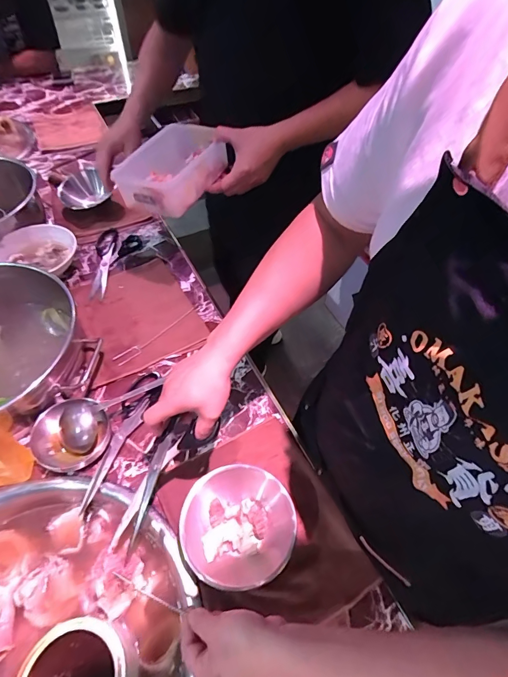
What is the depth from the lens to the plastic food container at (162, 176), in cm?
69.3
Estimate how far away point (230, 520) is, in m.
0.496
